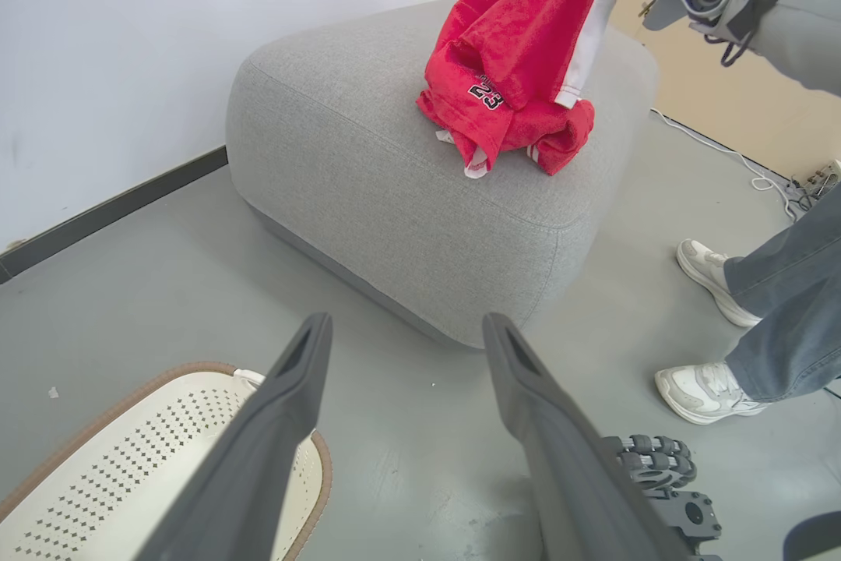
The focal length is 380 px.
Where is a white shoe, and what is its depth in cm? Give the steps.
Pixel: (702, 392)
Endpoints: (705, 364), (716, 420)
Apparent size = sqrt((716 - 705)**2 + (420 - 364)**2) = 57 px
Actual size ~ 10.8 cm
Depth = focal length * actual size / apparent size = 380 * 10.8 / 57 = 72.0 cm
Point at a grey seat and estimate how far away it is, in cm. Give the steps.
Pixel: (456, 246)
Endpoints: (242, 66), (602, 215)
Apparent size = sqrt((602 - 242)**2 + (215 - 66)**2) = 390 px
Actual size ~ 52.9 cm
Depth = focal length * actual size / apparent size = 380 * 52.9 / 390 = 51.5 cm
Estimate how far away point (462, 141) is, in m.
0.404
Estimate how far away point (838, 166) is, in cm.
151.5
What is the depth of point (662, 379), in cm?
74.0
